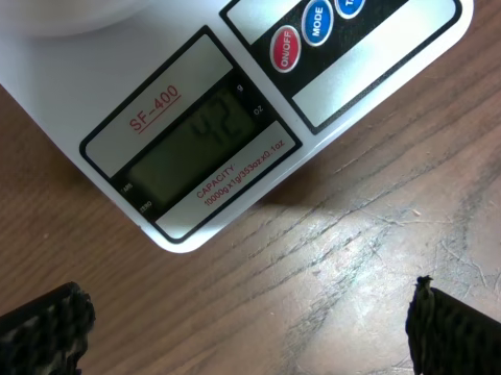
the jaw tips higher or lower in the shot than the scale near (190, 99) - lower
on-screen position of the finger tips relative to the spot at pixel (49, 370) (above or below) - above
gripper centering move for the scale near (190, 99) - 0.022 m to the left / 0.047 m up
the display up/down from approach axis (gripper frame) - 0.032 m up
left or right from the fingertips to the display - left
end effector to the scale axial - 0.056 m
